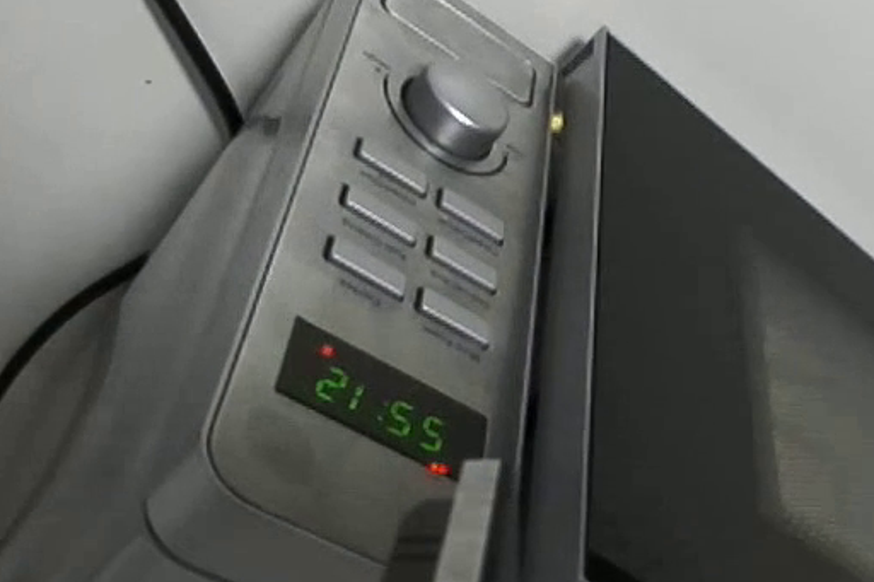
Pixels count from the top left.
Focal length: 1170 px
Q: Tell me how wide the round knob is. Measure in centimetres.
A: 3.1
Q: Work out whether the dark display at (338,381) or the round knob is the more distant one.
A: round knob
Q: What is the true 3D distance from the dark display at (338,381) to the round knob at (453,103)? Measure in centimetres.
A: 11.3
